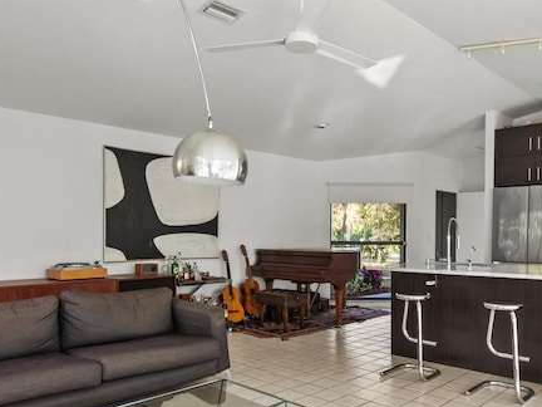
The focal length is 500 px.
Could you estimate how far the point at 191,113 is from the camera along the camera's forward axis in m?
5.72

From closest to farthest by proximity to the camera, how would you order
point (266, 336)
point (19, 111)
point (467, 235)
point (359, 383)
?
1. point (359, 383)
2. point (19, 111)
3. point (266, 336)
4. point (467, 235)

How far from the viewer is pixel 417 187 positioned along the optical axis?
819cm

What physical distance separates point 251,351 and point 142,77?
3.01 m

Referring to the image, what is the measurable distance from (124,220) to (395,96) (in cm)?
351

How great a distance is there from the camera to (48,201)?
17.4 ft

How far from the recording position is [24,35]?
12.9 feet

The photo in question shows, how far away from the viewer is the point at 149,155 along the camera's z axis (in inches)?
243

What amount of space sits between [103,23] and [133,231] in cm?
270

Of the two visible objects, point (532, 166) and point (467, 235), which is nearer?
point (532, 166)

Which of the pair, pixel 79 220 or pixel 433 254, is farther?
pixel 433 254

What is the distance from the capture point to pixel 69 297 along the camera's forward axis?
403 cm

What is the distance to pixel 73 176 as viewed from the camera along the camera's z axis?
548cm

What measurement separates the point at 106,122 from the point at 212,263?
7.54 feet

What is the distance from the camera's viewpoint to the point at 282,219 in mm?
7941

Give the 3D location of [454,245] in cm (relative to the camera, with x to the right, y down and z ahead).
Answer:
(322, 74, 848)

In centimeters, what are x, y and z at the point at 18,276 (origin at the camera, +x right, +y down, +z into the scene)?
(-243, 71, 505)

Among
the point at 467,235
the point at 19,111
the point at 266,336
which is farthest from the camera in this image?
the point at 467,235

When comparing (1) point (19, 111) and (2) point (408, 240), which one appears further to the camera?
(2) point (408, 240)

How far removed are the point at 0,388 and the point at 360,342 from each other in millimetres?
3810

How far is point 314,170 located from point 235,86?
357 cm

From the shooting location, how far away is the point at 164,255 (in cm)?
629

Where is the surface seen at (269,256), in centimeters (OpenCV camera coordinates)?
(-2, 76, 715)
